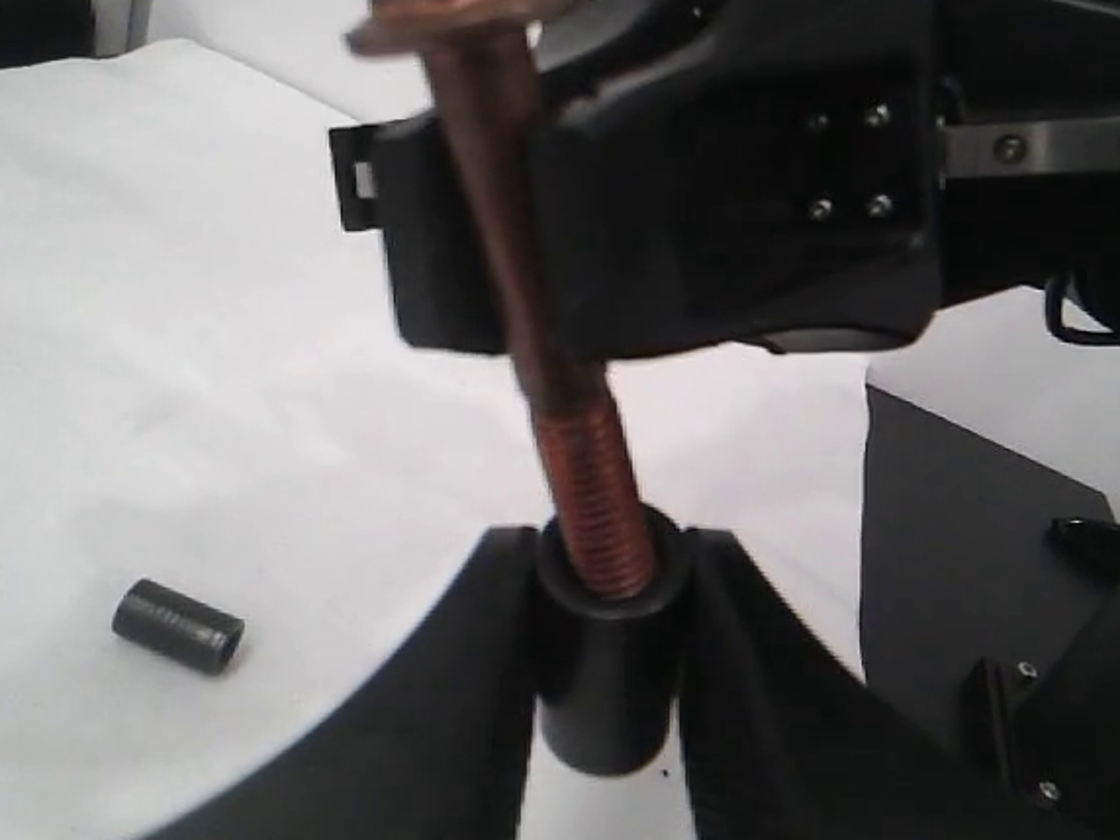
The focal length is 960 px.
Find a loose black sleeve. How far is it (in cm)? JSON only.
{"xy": [177, 627], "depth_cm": 28.6}
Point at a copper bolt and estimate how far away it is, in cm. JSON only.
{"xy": [500, 241], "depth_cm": 8.9}
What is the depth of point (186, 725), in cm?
27.6
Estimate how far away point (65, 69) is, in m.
0.644
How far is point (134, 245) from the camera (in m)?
0.486
